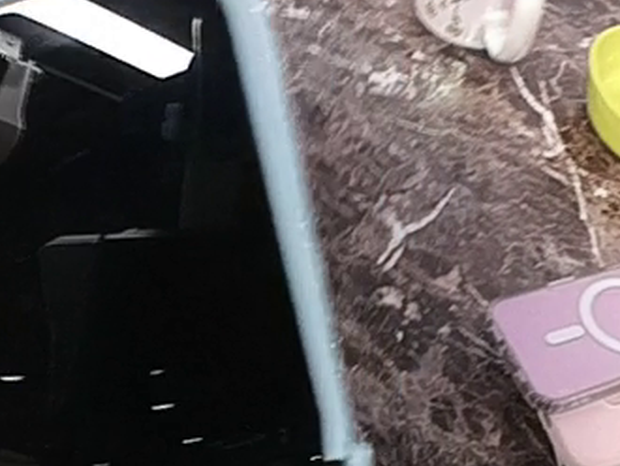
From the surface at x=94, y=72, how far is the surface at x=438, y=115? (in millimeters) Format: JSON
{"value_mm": 348}

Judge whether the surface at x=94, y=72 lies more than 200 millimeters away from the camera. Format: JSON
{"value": false}

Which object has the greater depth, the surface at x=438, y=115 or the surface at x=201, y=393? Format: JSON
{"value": "surface at x=438, y=115"}

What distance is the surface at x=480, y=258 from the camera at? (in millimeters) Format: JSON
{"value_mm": 358}

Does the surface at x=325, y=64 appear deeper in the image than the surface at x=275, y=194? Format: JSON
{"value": true}

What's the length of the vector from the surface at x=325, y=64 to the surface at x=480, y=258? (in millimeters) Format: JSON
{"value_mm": 171}

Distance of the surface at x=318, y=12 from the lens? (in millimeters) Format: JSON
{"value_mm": 460}

